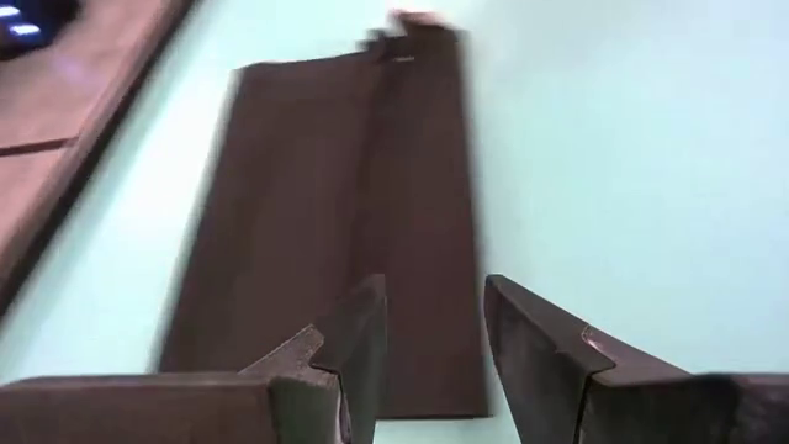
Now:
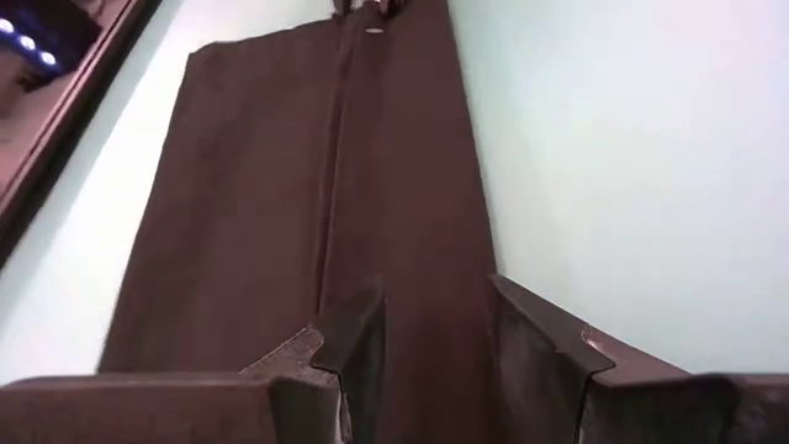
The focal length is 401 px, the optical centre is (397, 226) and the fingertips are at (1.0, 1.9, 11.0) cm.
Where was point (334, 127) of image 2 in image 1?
[365, 146]
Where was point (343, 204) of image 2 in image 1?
[366, 214]
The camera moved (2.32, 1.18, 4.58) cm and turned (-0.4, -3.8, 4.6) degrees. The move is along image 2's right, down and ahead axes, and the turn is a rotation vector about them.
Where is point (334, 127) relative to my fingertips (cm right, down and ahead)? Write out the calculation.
Match in image 1: (365, 146)
Lens distortion: small
With the camera's turn undone = (365, 146) rotated by (0.4, 3.8, -4.6) degrees = (385, 145)
Shift in x = 385 - 334 = 51 px
Pixels from centre = 385 - 397 = -12 px
Depth = (focal length · move right - pixels from centre · move ahead) / shift = (401 · 2.32 - (-12) · 4.58) / 51 = (930.32 - (-54.96)) / 51 = 985.28 / 51 = 19.3 cm
Right of the camera = (x - centre x) · depth / focal length = (334 - 397) · 19.3 / 401 = -3.0 cm
Down from the camera = (y - centre y) · depth / focal length = (127 - 226) · 19.3 / 401 = -4.8 cm
Offset = (right, down, depth) - fingertips = (-3.0, -4.8, 19.3) - (1.0, 1.9, 11.0) = (-4.0, -6.7, 8.3) cm
Would closing now pinch that exact spot? no
